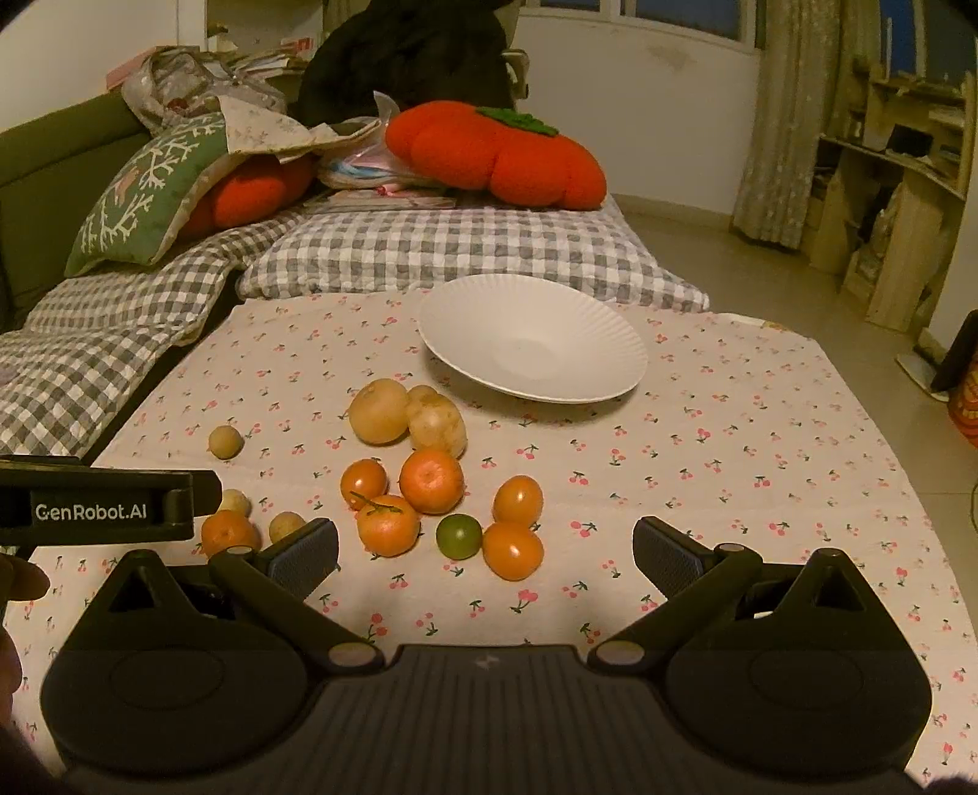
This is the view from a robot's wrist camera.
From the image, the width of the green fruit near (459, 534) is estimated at 2.8 centimetres.
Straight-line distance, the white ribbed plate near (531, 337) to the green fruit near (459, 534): 25.5 centimetres.
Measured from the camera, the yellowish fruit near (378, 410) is 33.3 centimetres away.
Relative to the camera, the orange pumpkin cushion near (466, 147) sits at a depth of 56.1 centimetres.
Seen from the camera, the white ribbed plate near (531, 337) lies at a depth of 46.3 centimetres.
